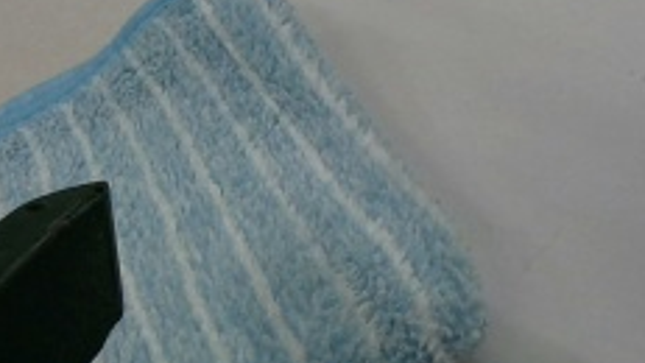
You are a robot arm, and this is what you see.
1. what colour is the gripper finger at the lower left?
It's black, or a very dark green-black.
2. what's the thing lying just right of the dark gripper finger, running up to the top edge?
a striped fluffy cloth
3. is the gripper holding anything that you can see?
nothing visibly held
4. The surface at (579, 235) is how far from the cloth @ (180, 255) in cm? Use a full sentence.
Measured in 3D, the distance from the cloth @ (180, 255) to the surface at (579, 235) is 10.7 cm.
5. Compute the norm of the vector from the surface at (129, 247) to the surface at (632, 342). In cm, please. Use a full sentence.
The vector from the surface at (129, 247) to the surface at (632, 342) has a length of 13.3 cm.
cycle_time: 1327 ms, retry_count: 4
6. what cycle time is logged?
The logged cycle time is 1327 ms.
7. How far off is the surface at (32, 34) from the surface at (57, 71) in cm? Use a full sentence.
distance from the surface at (57, 71) to the surface at (32, 34) is roughly 3.4 cm
